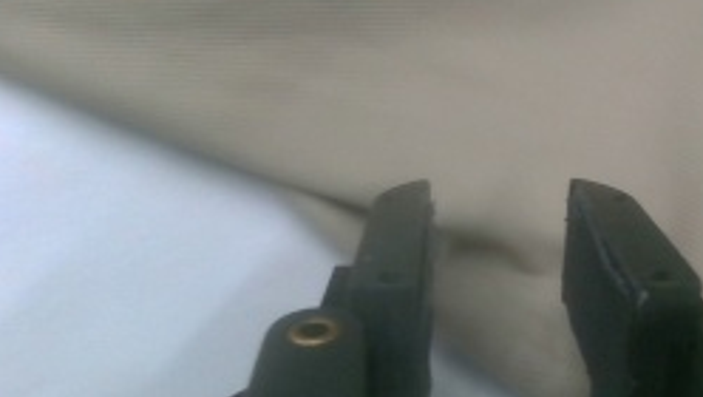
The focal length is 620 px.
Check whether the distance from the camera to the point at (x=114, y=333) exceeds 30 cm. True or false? false
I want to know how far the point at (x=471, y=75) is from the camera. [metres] 0.130 m, roughly.
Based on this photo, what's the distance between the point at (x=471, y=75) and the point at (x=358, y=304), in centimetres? Just about 7.2 cm.
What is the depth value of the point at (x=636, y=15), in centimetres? The camera is 14.5 cm from the point at (x=636, y=15).
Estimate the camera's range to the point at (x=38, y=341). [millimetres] Its depth is about 124 mm.
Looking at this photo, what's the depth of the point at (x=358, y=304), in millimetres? Looks like 75 mm.
